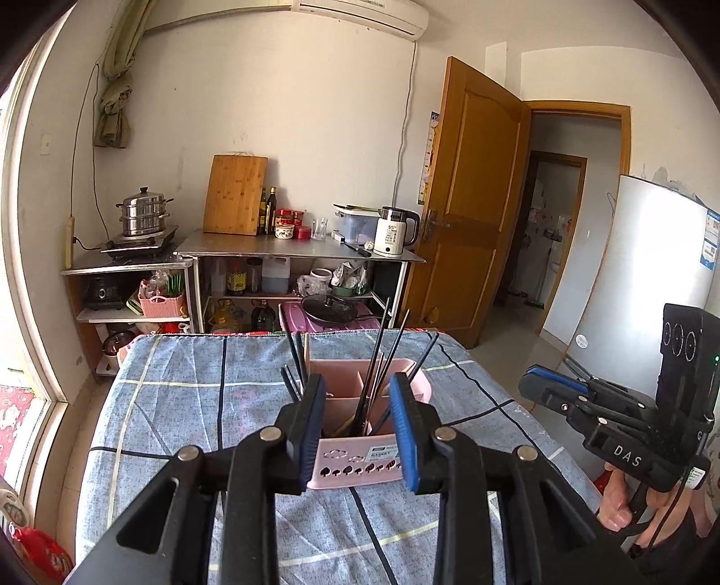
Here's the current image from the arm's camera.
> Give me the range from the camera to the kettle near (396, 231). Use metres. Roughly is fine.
Around 1.28m
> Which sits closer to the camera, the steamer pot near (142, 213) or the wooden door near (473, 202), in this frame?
The steamer pot
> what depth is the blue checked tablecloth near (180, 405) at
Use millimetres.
Around 360mm
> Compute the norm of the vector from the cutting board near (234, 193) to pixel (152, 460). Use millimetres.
Around 1368mm
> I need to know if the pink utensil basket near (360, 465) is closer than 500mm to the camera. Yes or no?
Yes
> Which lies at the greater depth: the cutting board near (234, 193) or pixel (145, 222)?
The cutting board near (234, 193)
